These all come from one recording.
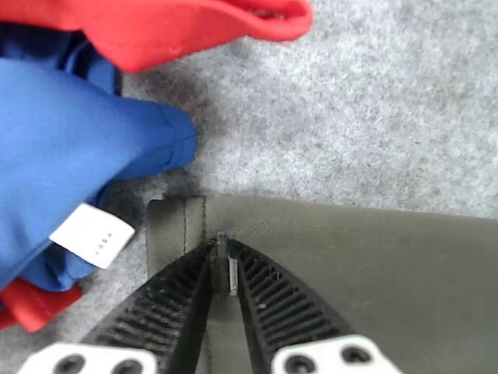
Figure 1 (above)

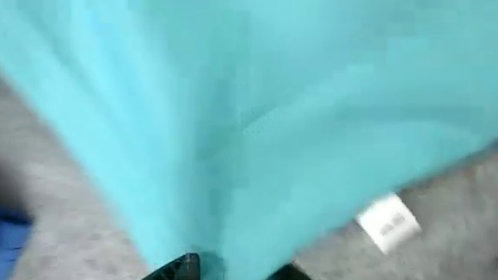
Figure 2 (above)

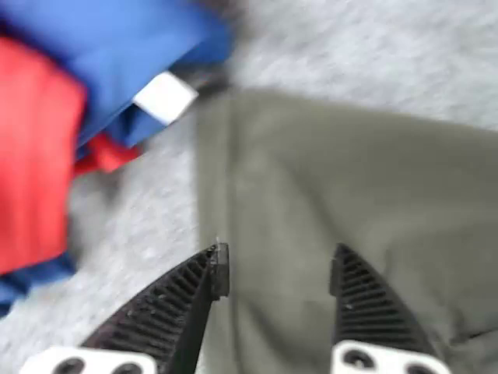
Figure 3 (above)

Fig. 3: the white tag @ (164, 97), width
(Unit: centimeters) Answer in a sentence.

In reality, the white tag @ (164, 97) is 1.6 cm wide.

